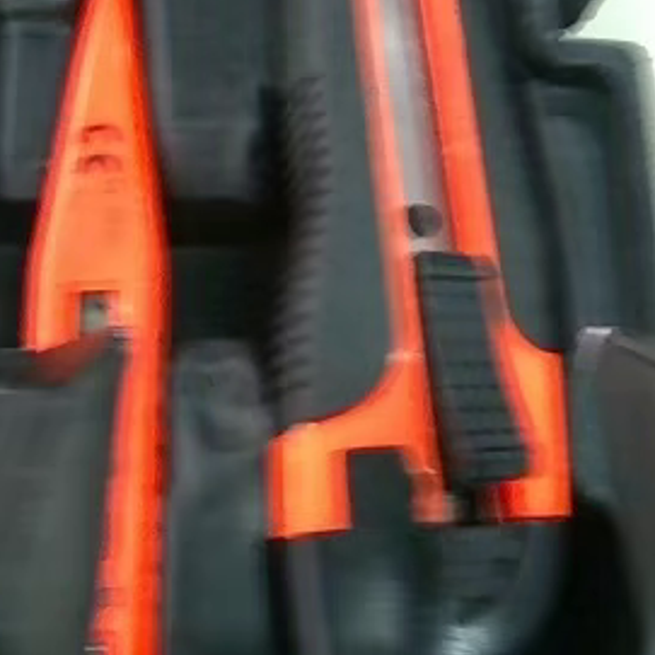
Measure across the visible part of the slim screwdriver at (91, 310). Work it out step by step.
Real span ≈ 1.9 cm
Endpoints: (25, 310), (170, 310)
Span in the image = 170 − 25 = 145 px
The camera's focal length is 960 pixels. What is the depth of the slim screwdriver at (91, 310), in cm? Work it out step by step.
Depth = focal length × real span ÷ span in the image = 960 × 1.9 ÷ 145 = 12.6 cm
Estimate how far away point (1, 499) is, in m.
0.070
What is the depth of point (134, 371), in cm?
12.7
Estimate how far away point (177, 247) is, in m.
0.146
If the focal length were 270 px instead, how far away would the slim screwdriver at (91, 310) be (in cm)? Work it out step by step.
Depth = focal length × real span ÷ span in the image = 270 × 1.9 ÷ 145 = 3.5 cm
